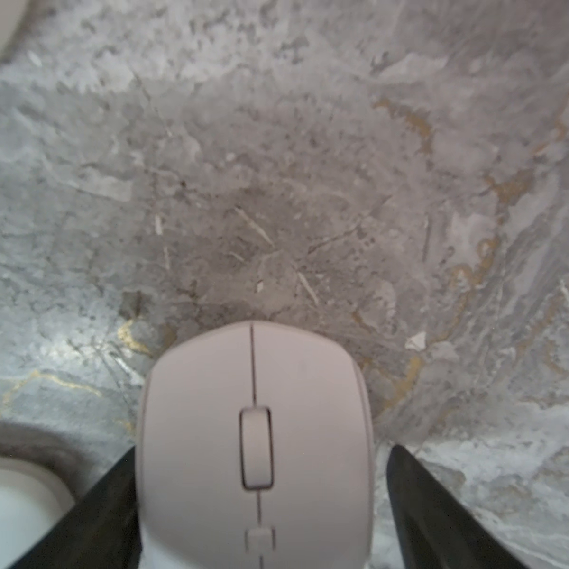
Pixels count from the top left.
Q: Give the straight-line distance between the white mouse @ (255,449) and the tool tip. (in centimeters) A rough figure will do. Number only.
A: 3
